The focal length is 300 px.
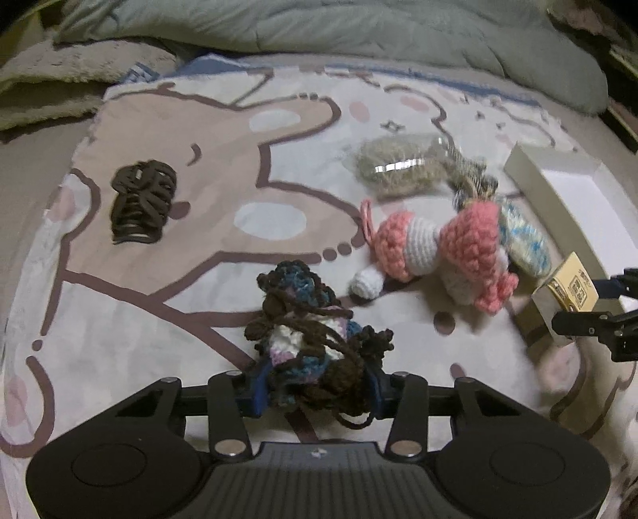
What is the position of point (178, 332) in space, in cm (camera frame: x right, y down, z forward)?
(-10.4, 3.0, 20.3)

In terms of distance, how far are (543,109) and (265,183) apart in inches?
31.01

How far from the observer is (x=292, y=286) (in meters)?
0.147

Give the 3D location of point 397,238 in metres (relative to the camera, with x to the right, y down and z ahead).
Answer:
(0.057, -0.039, 0.210)

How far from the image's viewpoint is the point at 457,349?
215mm

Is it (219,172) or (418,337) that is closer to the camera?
(418,337)

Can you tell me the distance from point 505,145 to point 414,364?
410 millimetres

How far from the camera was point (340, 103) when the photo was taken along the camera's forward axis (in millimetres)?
349

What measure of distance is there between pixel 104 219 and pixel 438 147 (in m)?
0.373

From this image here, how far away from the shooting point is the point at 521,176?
31.6 cm

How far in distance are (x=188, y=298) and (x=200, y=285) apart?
1.5 cm

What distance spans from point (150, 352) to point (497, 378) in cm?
27.4

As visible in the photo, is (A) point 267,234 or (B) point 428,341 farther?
(A) point 267,234

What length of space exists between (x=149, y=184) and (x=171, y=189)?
0.103 feet

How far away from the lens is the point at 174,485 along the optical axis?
4.4cm

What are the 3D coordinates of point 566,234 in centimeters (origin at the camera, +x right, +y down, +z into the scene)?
(30.3, -7.1, 26.5)

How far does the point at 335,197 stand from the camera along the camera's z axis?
0.908ft

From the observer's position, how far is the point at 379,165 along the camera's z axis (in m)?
0.267

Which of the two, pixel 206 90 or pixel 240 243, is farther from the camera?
pixel 206 90

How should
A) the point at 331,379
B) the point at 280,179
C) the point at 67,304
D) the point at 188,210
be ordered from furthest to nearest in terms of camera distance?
1. the point at 280,179
2. the point at 188,210
3. the point at 67,304
4. the point at 331,379

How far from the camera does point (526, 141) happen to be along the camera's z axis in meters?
0.392

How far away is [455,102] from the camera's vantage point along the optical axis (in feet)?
1.329

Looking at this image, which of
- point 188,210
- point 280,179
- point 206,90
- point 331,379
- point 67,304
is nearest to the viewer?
point 331,379
